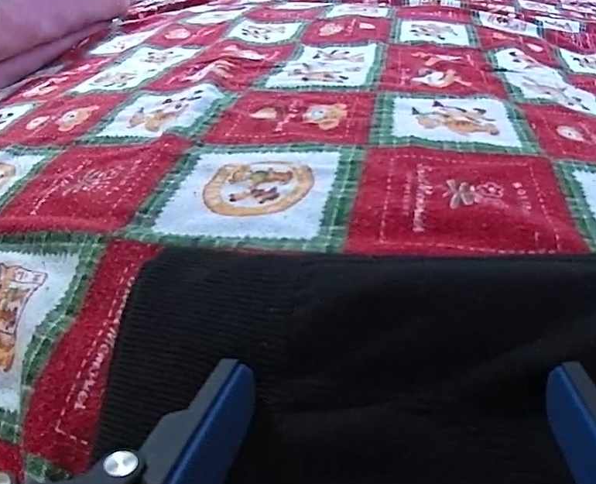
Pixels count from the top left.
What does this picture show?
It shows a gripper over a piece of dark fabric lying on a patchwork-style cloth with festive bear designs.
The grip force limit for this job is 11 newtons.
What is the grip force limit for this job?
The grip force limit is 11 newtons.
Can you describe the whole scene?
A cloth printed with checked squares and cartoon bears spreads across most of the view. A dark piece of fabric with a ribbed-looking section lies on it in the foreground, between the two fingers of a gripper. Some soft-looking pink material is partly visible in the upper left corner.
Can you tell if pixel column 60, row 297 is more than 0.39 m away from the camera? Return JSON.
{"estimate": false}
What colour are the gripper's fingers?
The gripper's fingers are blue.
Identify whichever of the bed at column 449, row 103 and the spot at column 488, row 348 lies farther from the camera. Return JSON.
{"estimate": "bed"}
